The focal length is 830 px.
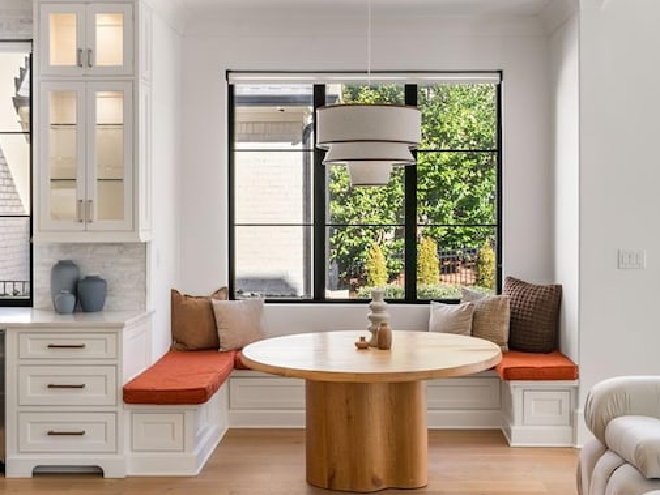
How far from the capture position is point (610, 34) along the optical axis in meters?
4.90

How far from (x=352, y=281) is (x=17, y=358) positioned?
230 centimetres

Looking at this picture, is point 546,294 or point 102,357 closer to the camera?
point 102,357

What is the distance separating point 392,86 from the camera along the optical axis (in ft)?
18.9

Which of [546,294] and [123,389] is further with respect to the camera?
[546,294]

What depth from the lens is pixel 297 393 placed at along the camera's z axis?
17.9 feet

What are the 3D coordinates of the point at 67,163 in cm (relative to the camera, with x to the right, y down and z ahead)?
(-149, -47, 476)

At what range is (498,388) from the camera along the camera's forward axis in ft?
17.5

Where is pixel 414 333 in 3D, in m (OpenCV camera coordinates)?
(0.49, 0.50, 4.74)

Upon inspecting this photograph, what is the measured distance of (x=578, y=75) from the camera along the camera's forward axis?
16.1ft

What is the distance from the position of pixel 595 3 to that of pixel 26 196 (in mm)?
3783

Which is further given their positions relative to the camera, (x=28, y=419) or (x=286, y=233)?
(x=286, y=233)

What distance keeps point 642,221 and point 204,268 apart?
2.89 m

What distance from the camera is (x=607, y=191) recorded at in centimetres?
491

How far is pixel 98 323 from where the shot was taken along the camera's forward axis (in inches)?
173

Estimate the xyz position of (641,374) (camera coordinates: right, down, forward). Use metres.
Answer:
(1.88, 0.77, 4.94)

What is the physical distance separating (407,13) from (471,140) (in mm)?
973

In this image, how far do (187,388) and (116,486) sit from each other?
0.60 meters

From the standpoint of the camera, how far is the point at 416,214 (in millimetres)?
5772

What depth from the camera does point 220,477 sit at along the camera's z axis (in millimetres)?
4392

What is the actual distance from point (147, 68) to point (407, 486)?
275 centimetres
